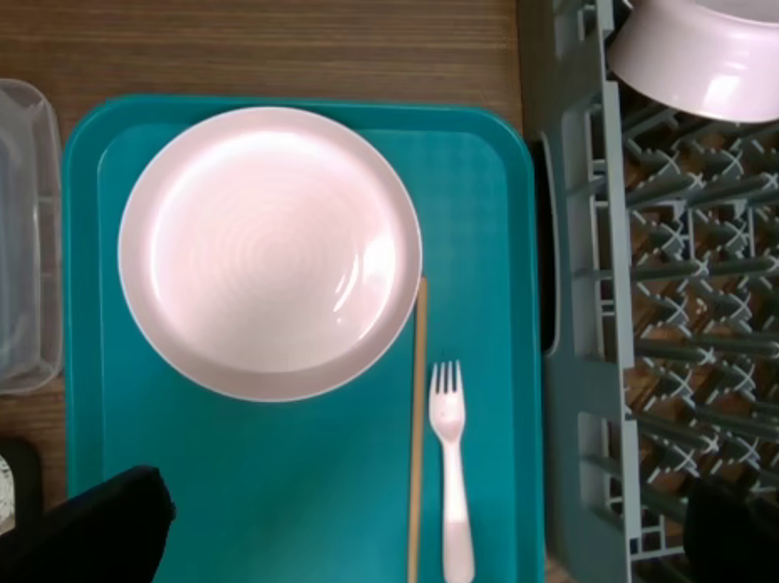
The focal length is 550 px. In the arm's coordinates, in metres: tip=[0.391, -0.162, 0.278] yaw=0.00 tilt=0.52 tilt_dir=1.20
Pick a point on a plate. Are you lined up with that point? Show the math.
Plate: at (272, 252)
Going straight down, the gripper lands at: (343, 365)
Offset right in the image: about -0.047 m
Offset up in the image: about 0.073 m
Image right, in the arm's axes = (cos(yaw), sin(yaw)) = (cos(0.00), sin(0.00)) = (1.000, 0.000)
Image up, in the arm's axes = (-sin(yaw), cos(yaw)) = (0.000, 1.000)
Move = offset right * image right + offset up * image up = -0.047 * (1.000, 0.000) + 0.073 * (0.000, 1.000) = (-0.047, 0.073) m
Goal = tip + move = (0.391, -0.162) + (-0.047, 0.073) = (0.344, -0.089) m
Distance to move = sqrt((-0.047)^2 + 0.073^2) = 0.087 m
Lined up (within 0.02 m)? 0.087 >= 0.02, so no
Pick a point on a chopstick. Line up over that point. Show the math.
Chopstick: at (421, 295)
Going straight down, the gripper lands at: (343, 365)
Offset right in the image: about 0.053 m
Offset up in the image: about 0.047 m
Image right, in the arm's axes = (cos(yaw), sin(yaw)) = (cos(0.00), sin(0.00)) = (1.000, 0.000)
Image up, in the arm's axes = (-sin(yaw), cos(yaw)) = (0.000, 1.000)
Move = offset right * image right + offset up * image up = 0.053 * (1.000, 0.000) + 0.047 * (0.000, 1.000) = (0.053, 0.047) m
Goal = tip + move = (0.391, -0.162) + (0.053, 0.047) = (0.444, -0.115) m
Distance to move = sqrt(0.053^2 + 0.047^2) = 0.071 m
Lined up to begin with (within 0.02 m)? 0.071 >= 0.02, so no
